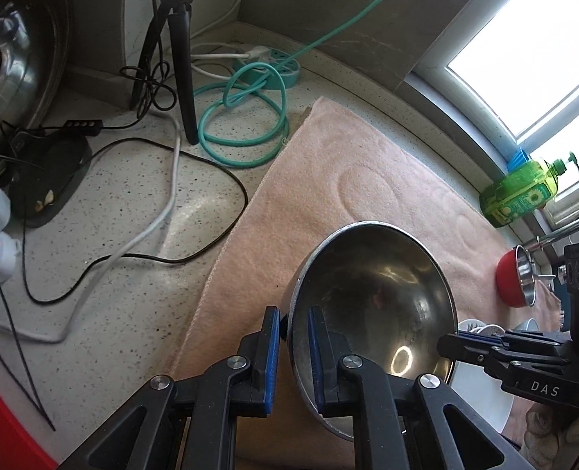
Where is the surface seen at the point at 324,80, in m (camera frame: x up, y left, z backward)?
(0.308, -0.066, -0.428)

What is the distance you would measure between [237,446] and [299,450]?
0.179ft

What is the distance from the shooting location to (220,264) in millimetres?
193

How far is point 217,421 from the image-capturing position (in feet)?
0.163

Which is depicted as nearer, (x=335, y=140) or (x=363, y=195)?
(x=363, y=195)

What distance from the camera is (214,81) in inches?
12.97

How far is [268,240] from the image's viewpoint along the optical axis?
0.723 ft

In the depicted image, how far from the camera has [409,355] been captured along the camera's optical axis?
0.543 feet

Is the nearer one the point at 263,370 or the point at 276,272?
the point at 263,370

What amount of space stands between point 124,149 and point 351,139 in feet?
0.954

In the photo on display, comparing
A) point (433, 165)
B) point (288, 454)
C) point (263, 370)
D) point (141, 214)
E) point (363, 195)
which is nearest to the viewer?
point (263, 370)

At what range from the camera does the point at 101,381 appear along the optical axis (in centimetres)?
14.9

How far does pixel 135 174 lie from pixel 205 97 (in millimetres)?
161

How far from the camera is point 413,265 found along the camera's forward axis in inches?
7.20

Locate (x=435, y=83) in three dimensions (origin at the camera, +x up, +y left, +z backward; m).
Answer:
(0.361, -0.334, -0.435)

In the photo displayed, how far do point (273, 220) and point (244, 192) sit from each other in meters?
0.060

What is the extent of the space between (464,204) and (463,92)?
303 millimetres

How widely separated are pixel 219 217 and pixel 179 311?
102mm

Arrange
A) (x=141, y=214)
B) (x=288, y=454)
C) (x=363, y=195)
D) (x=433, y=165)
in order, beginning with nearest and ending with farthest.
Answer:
(x=288, y=454) → (x=141, y=214) → (x=363, y=195) → (x=433, y=165)

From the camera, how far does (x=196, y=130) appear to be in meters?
0.262

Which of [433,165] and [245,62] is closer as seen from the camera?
[245,62]

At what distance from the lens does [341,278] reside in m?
0.172

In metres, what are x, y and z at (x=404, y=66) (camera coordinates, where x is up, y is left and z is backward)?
(0.322, -0.212, -0.358)
